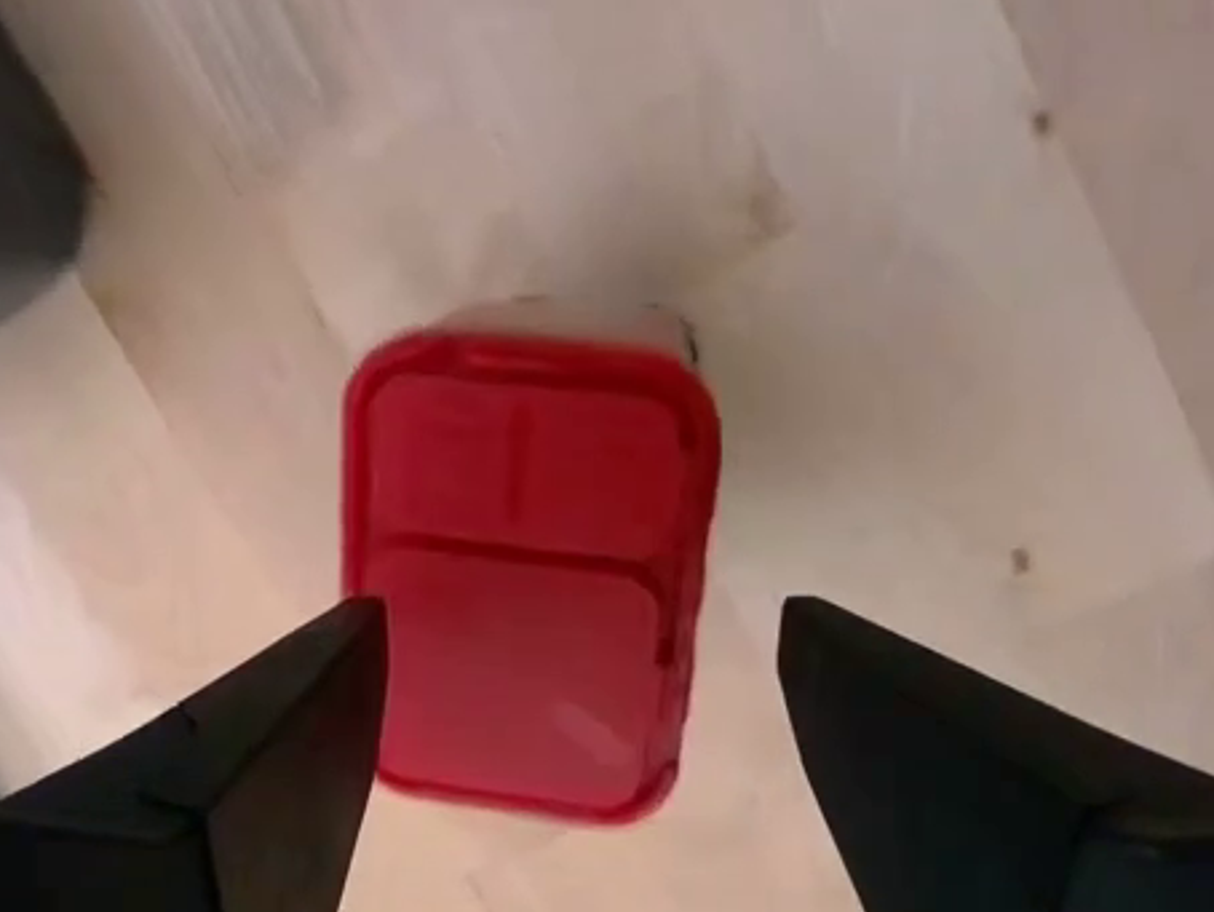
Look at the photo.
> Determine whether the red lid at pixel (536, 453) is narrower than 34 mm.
Nope.
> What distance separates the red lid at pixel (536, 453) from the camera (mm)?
105 mm.
